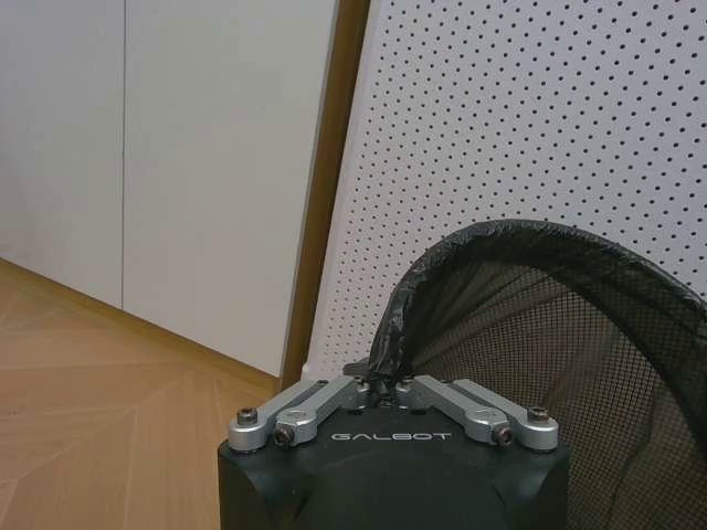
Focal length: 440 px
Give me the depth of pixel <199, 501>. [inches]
24.7 in
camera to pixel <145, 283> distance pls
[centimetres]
88.4 cm
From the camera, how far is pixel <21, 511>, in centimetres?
56.9 cm
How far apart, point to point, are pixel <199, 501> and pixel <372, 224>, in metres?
0.474 m
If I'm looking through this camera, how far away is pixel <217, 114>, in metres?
0.718 m
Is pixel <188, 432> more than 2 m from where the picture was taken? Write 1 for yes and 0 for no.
0
